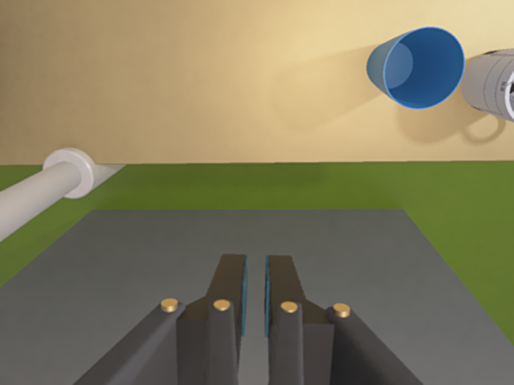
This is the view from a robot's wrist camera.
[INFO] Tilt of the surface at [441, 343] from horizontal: 90 degrees
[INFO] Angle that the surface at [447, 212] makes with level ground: 0 degrees
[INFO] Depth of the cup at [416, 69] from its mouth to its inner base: 0.139 m
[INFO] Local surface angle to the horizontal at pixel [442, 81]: 86 degrees
